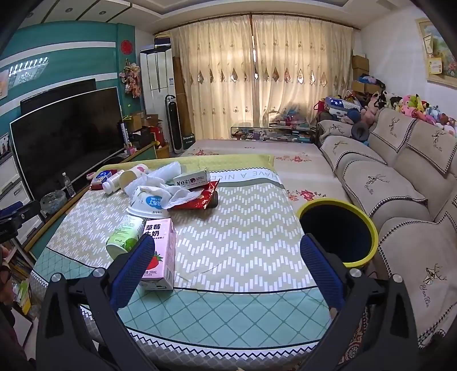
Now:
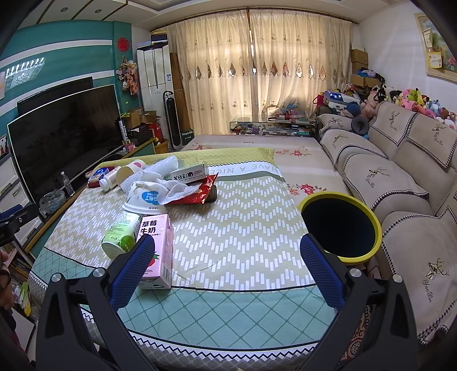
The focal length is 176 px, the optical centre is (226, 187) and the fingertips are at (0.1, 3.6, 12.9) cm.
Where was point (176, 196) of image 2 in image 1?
[179, 201]
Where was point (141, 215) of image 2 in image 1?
[145, 218]
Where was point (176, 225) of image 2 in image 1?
[179, 229]
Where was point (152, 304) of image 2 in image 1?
[155, 305]
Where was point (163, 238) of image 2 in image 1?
[166, 241]
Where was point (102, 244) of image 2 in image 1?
[107, 246]
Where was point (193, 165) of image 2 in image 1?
[196, 171]
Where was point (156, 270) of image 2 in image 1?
[160, 272]
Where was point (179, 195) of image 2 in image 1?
[182, 200]
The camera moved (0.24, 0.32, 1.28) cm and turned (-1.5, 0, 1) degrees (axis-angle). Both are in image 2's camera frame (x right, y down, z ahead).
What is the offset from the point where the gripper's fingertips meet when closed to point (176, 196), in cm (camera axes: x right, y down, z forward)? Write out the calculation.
In image 1: (179, 201)
Lens distortion: small
Corrected for the turn = (179, 201) rotated by (1.5, 0, -1) degrees = (179, 197)
Parallax in x = 179 - 176 = 3 px, too small to triangulate
Depth ~ 30.7 cm
Right of the camera ~ -9.0 cm
Down from the camera ~ 1.7 cm
Offset = (right, down, depth) - fingertips = (-9.0, 1.7, 30.7) - (0.1, 3.6, 12.9) = (-9.1, -1.9, 17.8) cm
Between the fingers? no
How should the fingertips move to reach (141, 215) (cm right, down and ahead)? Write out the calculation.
In image 1: (145, 218)
Lens distortion: small
Corrected for the turn = (145, 218) rotated by (1.5, 0, -1) degrees = (146, 215)
Parallax in x = 146 - 141 = 5 px, too small to triangulate
Depth ~ 27.7 cm
Right of the camera ~ -14.8 cm
Down from the camera ~ 4.9 cm
Offset = (right, down, depth) - fingertips = (-14.8, 4.9, 27.7) - (0.1, 3.6, 12.9) = (-14.9, 1.3, 14.8) cm
Between the fingers? no
